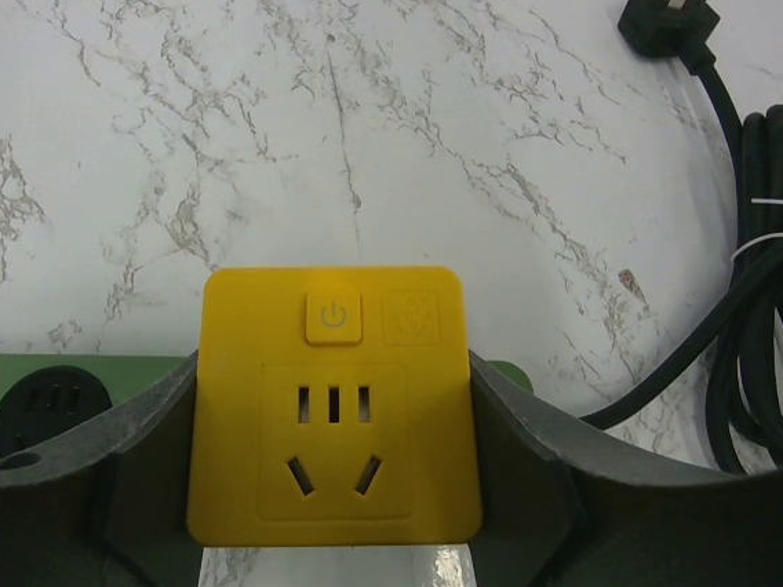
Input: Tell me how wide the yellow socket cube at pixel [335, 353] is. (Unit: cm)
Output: roughly 5.7 cm
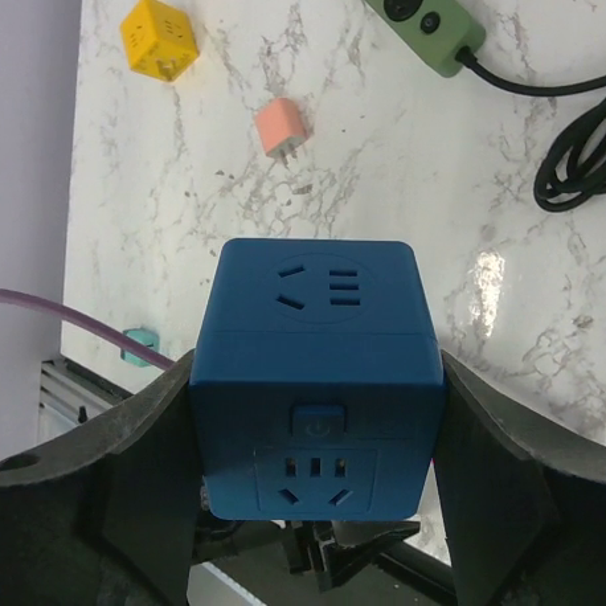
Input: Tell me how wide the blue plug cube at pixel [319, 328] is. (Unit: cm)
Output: roughly 5.6 cm
